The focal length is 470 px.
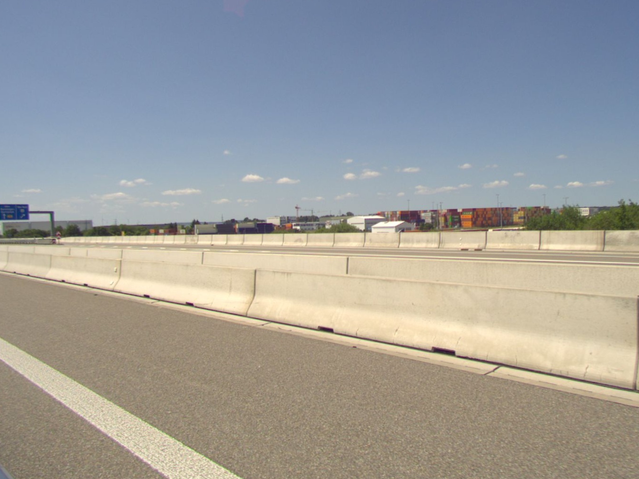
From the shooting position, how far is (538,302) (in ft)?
15.6

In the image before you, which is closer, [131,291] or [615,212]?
[131,291]

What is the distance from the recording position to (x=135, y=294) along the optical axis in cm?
1166

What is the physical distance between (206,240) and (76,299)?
4549 centimetres

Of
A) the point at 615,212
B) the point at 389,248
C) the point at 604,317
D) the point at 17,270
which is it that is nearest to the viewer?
the point at 604,317

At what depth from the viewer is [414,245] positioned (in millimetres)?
33359

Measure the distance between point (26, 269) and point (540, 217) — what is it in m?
71.9

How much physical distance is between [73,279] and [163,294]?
5917 mm

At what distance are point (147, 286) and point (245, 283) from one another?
153 inches

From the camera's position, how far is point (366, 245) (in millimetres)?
36827

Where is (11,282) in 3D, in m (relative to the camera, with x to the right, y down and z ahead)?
(-10.50, 1.40, 17.16)

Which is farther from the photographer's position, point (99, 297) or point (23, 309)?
point (99, 297)

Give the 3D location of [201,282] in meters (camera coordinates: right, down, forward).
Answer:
(-2.35, 0.83, 9.75)

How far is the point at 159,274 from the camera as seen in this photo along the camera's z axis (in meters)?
11.1

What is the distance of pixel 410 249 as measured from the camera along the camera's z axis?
1316 inches

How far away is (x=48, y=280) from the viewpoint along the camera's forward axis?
16.7 metres

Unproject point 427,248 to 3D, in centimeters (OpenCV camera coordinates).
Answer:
(755, 61, 3238)

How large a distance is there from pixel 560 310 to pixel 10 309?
10.6 m

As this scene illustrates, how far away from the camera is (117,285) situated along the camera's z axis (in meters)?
12.7

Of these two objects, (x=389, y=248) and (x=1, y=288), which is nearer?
(x=1, y=288)

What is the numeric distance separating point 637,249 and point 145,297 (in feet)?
75.0

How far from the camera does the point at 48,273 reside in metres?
16.9

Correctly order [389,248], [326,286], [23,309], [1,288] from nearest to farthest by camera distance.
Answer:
[326,286] → [23,309] → [1,288] → [389,248]
